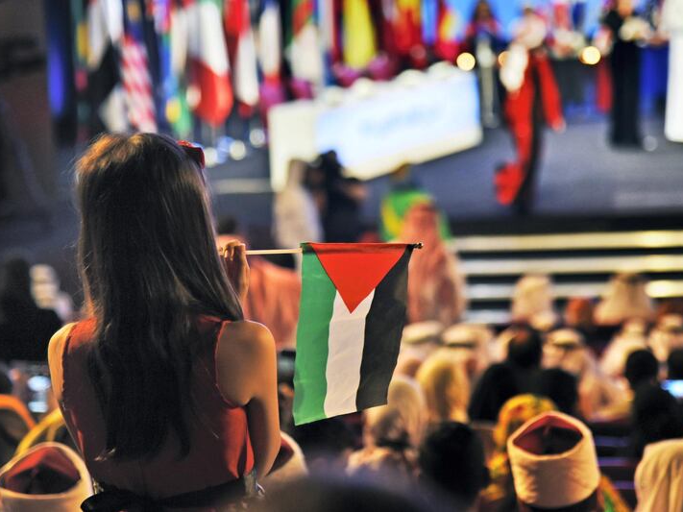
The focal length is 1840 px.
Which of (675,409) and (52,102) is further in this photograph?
(52,102)

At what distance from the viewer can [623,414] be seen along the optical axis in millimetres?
8059

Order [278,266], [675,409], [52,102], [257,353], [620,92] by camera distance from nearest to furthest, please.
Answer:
[257,353] < [675,409] < [278,266] < [52,102] < [620,92]

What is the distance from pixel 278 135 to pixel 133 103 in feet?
5.67

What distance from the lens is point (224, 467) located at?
9.64 ft

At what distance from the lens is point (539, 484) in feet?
14.5

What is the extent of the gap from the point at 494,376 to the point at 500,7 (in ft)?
51.1

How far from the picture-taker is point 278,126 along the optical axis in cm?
1855

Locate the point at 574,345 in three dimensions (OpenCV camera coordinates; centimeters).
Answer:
(111, 42, 873)

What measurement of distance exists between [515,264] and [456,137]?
4268 mm

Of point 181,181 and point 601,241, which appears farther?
point 601,241

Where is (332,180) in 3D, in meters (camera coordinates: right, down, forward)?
(-0.06, -0.54, 12.97)

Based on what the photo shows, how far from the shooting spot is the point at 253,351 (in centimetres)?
288

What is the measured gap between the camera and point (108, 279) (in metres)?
2.96

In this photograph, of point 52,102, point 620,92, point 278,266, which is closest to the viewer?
point 278,266

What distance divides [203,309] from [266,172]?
55.3ft

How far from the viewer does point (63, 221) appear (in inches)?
634

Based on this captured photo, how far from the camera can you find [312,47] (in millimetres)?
20100

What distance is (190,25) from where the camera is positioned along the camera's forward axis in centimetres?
1844

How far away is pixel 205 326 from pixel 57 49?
13.7 meters

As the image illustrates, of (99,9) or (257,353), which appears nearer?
(257,353)

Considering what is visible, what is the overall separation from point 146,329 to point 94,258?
0.57 ft

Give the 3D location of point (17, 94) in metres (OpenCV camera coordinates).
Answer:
(-2.75, -1.37, 15.62)
